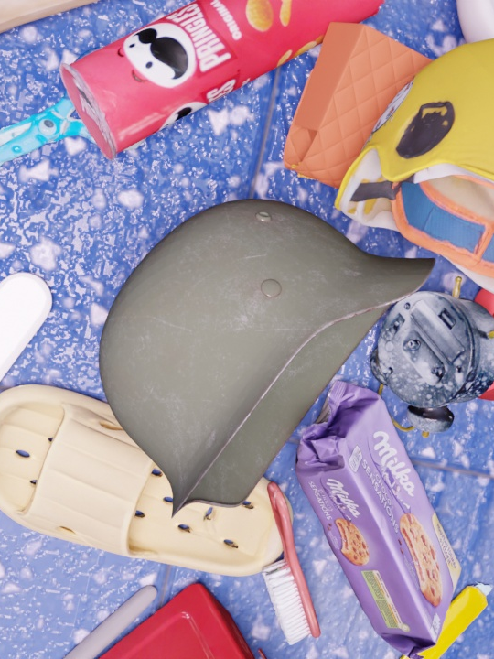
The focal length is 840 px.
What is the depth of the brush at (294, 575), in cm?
65.0
